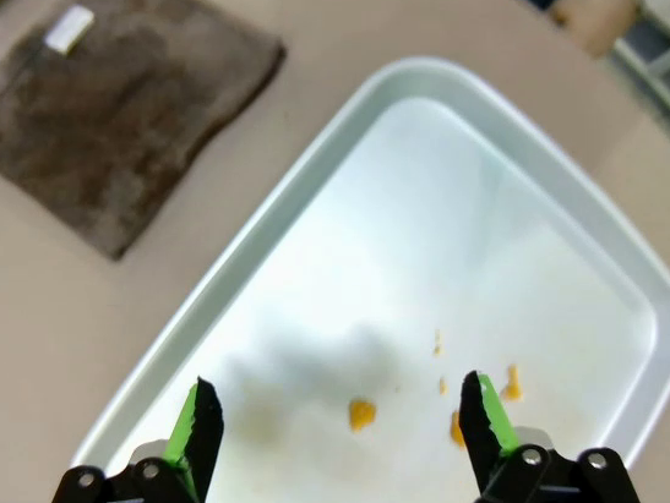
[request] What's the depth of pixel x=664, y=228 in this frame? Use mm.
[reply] 289 millimeters.
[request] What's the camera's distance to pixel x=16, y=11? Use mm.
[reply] 236 millimeters.
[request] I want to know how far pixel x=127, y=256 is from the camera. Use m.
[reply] 0.233 meters.
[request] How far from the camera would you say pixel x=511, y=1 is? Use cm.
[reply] 29.4 centimeters.
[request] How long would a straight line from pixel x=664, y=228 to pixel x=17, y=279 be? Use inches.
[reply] 18.1 inches.
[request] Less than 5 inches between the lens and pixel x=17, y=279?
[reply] No.
